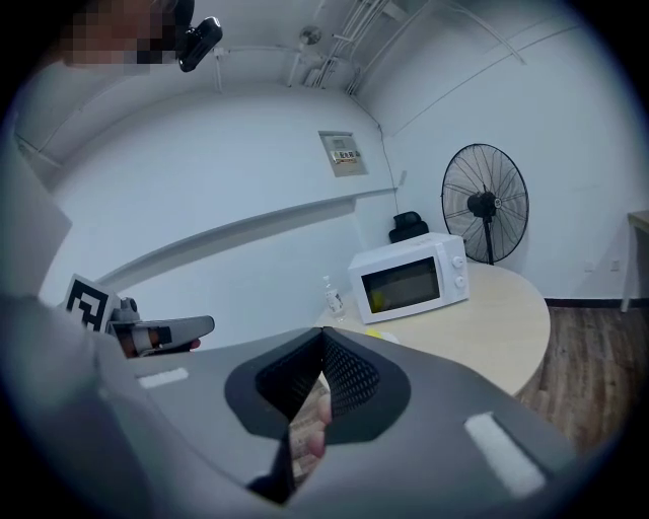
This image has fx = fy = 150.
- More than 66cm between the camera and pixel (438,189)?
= Yep
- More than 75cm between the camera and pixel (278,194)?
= Yep
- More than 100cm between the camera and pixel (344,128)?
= Yep
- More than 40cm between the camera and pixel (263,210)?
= Yep
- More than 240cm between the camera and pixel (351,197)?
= Nope
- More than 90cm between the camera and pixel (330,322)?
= Nope
